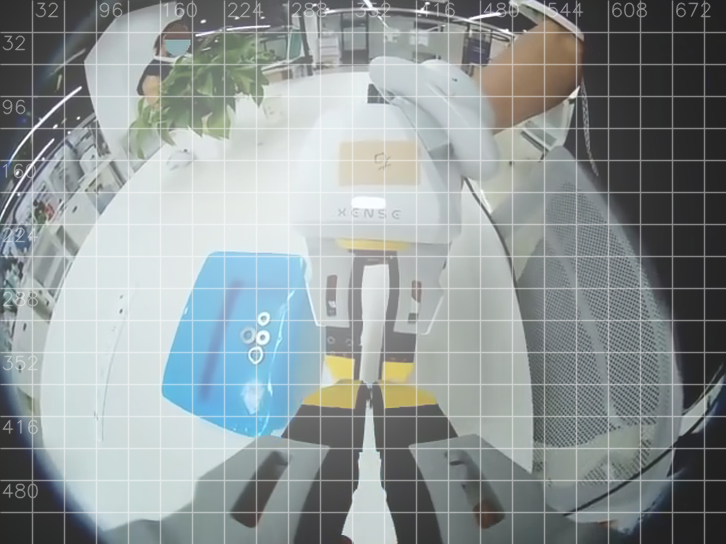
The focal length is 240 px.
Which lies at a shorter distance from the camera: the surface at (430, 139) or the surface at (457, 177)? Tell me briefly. The surface at (430, 139) is closest.
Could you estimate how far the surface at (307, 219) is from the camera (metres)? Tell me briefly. It's about 0.076 m away.
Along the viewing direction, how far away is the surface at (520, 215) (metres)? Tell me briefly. The depth is 0.296 m.
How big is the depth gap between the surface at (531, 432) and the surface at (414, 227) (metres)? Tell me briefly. It's 0.087 m farther away.
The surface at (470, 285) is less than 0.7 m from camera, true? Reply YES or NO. YES.
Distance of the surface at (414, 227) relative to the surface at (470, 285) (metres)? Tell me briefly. I get 0.219 m.
